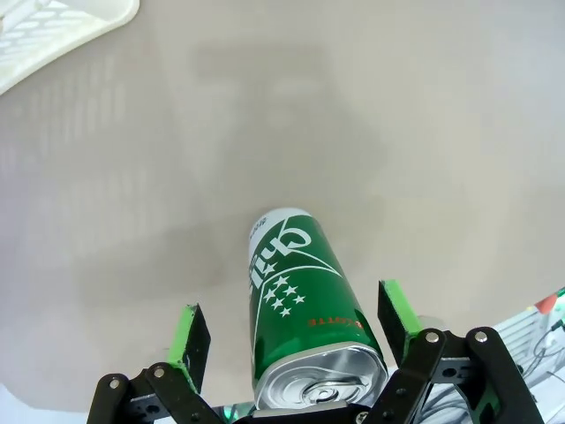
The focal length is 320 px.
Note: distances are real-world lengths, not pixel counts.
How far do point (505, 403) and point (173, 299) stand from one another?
9.16 inches

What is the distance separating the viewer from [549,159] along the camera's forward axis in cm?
22.8

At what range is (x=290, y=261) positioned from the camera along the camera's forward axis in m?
0.150

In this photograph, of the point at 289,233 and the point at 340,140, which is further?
the point at 340,140

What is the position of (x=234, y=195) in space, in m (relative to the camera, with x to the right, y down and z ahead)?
(-0.033, -0.015, 0.214)

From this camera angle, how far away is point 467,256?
25.6 cm

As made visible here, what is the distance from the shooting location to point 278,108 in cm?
19.5

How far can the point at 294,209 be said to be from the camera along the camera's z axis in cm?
21.4

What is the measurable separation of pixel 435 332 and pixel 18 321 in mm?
364

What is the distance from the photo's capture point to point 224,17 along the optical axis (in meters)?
0.169

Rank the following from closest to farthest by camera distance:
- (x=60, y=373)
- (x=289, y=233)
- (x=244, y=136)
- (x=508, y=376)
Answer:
(x=508, y=376) < (x=289, y=233) < (x=244, y=136) < (x=60, y=373)

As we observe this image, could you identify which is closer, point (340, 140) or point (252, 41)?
point (252, 41)

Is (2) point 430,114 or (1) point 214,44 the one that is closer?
(1) point 214,44

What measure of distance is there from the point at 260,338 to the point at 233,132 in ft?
0.431

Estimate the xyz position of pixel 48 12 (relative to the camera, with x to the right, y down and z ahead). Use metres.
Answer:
(-0.106, -0.092, 0.094)

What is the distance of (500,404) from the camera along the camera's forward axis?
72mm

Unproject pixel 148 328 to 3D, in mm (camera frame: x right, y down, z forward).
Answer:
(-117, 97, 251)

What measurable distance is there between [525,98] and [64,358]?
20.11 inches

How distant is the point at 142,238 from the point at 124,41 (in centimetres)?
13.9

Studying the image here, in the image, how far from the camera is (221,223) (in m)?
0.221

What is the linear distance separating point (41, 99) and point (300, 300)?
220 millimetres

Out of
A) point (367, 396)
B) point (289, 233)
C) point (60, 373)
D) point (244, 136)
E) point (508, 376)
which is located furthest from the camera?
point (60, 373)

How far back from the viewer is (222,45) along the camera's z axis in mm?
176
